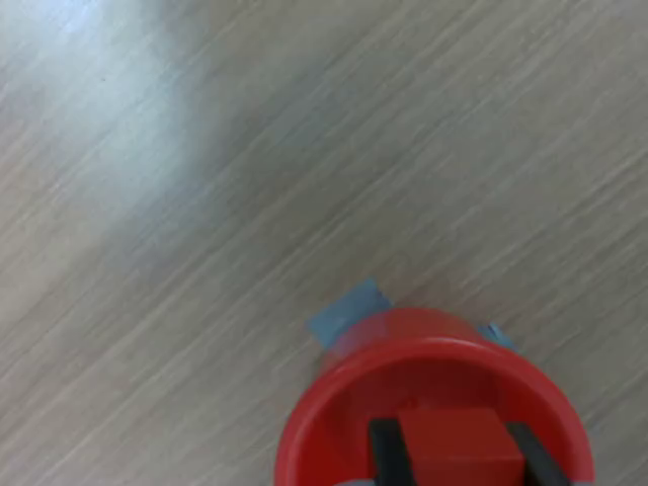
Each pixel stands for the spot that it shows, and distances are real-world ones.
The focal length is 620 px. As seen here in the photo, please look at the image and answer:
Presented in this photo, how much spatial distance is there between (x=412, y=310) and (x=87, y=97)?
0.154m

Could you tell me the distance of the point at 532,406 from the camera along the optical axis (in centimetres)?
20.2

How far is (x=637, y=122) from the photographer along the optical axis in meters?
0.242

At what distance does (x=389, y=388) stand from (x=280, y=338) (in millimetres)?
49

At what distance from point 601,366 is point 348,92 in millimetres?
152

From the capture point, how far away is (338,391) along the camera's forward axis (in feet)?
0.607

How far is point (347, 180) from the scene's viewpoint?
9.81 inches

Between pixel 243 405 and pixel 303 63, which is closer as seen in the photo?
pixel 303 63

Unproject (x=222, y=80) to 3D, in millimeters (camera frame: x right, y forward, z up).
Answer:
(-40, 246, 65)

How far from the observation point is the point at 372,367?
18.3 cm

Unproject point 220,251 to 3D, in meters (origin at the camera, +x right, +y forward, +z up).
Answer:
(-0.042, 0.255, -0.003)

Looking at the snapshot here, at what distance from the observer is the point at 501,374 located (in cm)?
18.3

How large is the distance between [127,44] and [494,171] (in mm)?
153

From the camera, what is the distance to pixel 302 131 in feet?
0.811

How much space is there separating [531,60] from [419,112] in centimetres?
4.6

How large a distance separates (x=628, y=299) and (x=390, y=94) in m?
0.126

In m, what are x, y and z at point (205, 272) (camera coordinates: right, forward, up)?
(-0.049, 0.257, -0.012)

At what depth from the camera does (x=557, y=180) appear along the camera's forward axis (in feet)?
0.808

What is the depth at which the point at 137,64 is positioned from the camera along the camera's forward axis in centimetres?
24.6
